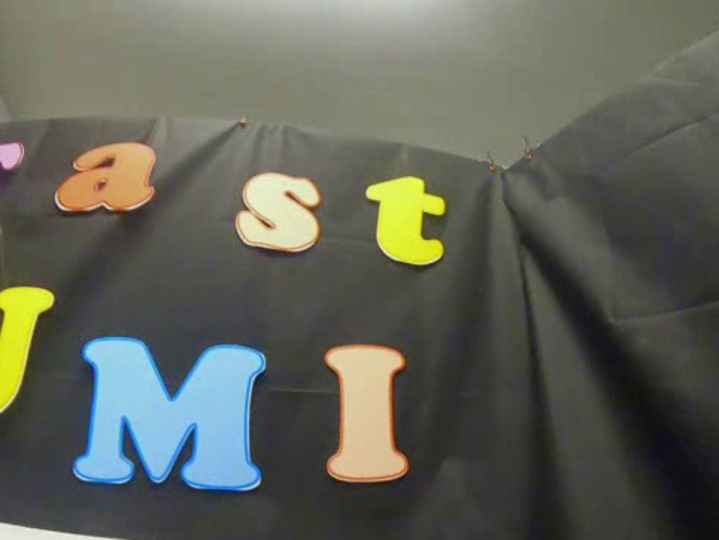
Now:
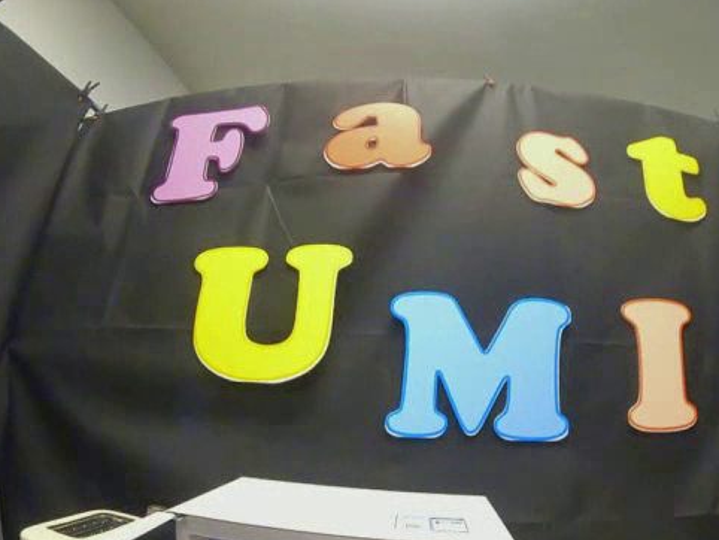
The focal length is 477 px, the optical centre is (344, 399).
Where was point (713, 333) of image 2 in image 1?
[434, 379]
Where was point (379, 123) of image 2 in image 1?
[115, 164]
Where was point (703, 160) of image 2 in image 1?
[452, 200]
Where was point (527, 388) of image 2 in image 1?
[215, 436]
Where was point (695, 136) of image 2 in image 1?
[455, 176]
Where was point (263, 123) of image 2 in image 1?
[16, 160]
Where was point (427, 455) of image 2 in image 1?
[116, 500]
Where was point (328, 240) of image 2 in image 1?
[36, 283]
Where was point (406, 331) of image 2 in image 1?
[96, 376]
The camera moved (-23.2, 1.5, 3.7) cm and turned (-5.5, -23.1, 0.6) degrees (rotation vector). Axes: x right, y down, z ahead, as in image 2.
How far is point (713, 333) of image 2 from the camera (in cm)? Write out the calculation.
Match in image 1: (434, 379)
Lens distortion: too large to triangulate
Depth ≈ 78.4 cm
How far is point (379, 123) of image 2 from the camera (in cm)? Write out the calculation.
Match in image 1: (115, 164)
Lens distortion: too large to triangulate
Depth ≈ 92.7 cm
